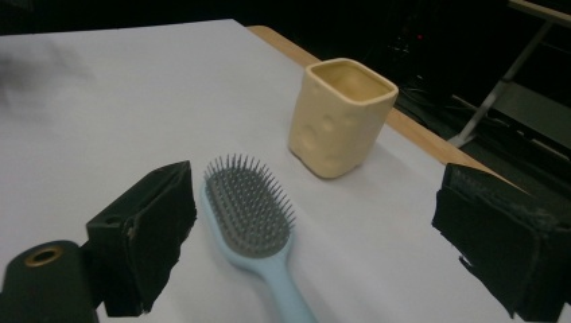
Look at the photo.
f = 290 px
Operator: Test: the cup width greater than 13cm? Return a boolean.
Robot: false
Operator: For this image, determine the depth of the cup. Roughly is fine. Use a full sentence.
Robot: Along the camera's viewing axis, the cup is 28cm out.
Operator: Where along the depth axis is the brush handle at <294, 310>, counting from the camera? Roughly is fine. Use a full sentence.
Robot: The photo places the brush handle at <294, 310> at a depth of 22cm.
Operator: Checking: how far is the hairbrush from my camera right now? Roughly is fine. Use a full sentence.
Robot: The distance from the camera to the hairbrush comes out to 26cm.
